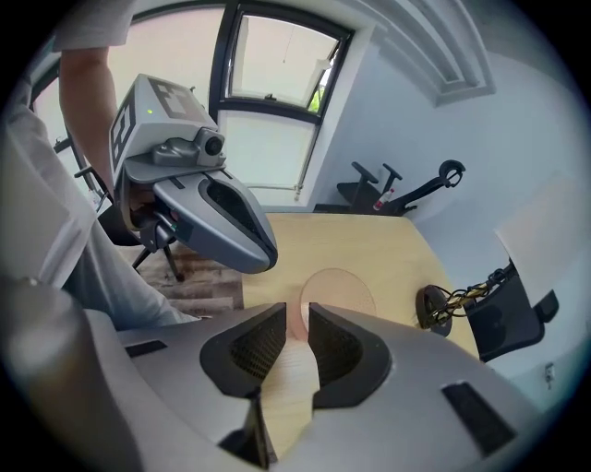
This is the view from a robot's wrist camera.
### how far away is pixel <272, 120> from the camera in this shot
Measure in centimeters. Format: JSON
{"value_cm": 97.6}

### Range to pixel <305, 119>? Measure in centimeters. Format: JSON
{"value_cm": 100.9}

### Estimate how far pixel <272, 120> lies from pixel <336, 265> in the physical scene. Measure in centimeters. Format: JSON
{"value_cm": 128.4}

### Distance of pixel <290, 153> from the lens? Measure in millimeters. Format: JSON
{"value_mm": 1238}

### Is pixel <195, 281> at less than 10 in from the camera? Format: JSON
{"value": false}

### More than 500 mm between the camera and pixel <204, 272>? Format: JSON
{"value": true}

